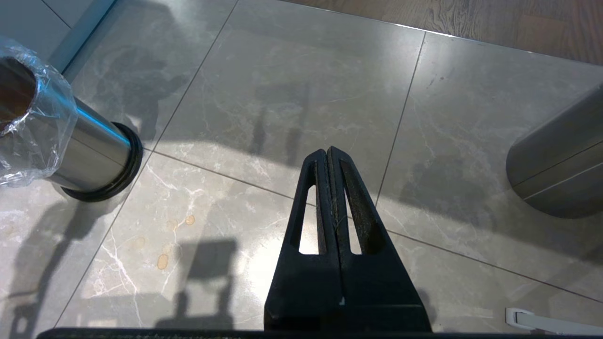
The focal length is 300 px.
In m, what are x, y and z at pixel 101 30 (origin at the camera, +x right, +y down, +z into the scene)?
(-0.655, -0.460, 0.967)

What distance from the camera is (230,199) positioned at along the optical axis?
29.55 inches

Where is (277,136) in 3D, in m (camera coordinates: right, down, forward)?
(-0.069, -0.095, 0.798)

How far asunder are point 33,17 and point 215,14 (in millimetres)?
465

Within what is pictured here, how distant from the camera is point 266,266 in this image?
69.0 centimetres

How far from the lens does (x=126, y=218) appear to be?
75.7cm

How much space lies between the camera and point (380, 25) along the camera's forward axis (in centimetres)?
89.3

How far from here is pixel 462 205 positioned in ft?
2.286

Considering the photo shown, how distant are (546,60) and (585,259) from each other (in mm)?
522

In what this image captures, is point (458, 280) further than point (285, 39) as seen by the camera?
No

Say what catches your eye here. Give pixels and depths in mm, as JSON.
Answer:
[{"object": "cylinder", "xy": [555, 165], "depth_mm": 588}, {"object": "bin", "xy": [89, 151], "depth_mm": 668}]

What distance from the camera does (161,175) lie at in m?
0.789

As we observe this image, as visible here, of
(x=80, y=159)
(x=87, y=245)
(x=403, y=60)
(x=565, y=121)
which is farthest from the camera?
(x=403, y=60)

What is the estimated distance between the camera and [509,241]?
662 millimetres

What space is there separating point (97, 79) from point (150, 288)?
64.9 centimetres

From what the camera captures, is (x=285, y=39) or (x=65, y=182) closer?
(x=65, y=182)

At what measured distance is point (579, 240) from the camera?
0.652m

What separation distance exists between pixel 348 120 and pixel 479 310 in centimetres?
52.1
